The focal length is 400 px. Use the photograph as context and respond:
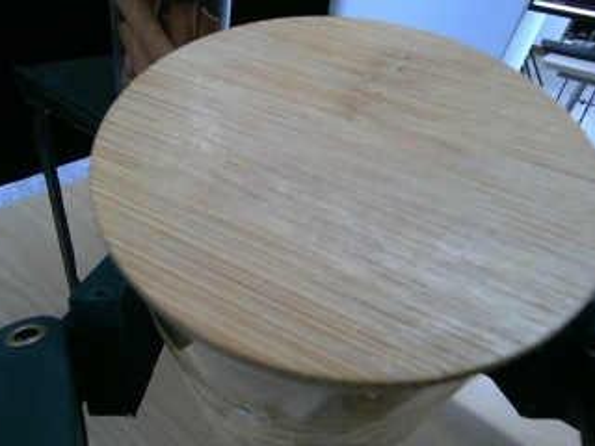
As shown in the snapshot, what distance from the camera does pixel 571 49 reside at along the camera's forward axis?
1.379 m

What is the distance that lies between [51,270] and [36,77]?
22.6 cm

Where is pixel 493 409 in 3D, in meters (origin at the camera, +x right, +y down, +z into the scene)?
(0.172, 0.165, 0.364)

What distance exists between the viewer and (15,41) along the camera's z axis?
3.283 ft

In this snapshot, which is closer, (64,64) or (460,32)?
(64,64)

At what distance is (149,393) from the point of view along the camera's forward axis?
1.040ft

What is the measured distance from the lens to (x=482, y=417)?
14.04 inches

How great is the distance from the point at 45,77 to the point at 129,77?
0.066 metres

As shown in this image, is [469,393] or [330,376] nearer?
[330,376]

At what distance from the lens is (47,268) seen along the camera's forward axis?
39.7cm

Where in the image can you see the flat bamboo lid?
(350, 186)

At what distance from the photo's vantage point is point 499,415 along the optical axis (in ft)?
1.184

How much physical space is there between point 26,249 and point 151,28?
0.322 metres

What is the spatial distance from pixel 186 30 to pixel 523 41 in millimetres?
1812

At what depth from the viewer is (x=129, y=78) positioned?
0.738 feet

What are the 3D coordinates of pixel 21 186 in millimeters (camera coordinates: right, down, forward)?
(-854, -112, 1190)

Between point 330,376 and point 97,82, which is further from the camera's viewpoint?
point 97,82

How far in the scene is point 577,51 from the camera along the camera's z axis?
136.9cm
